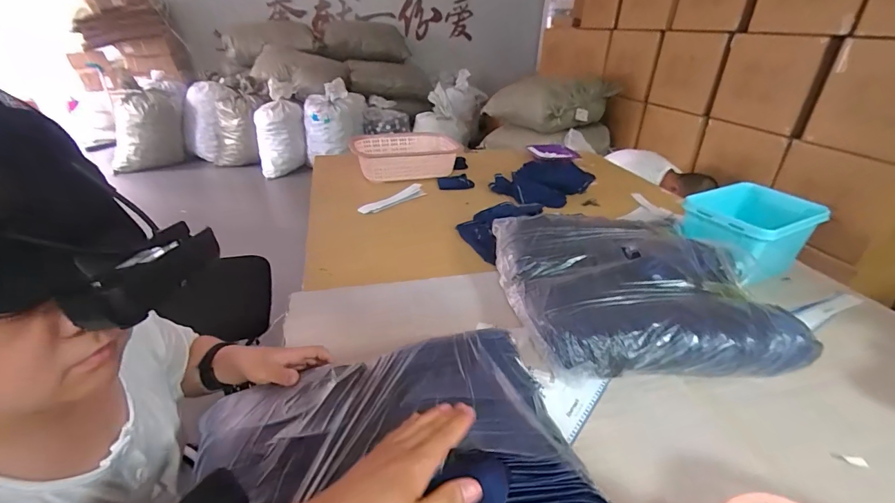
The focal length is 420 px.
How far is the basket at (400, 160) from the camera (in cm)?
152.7
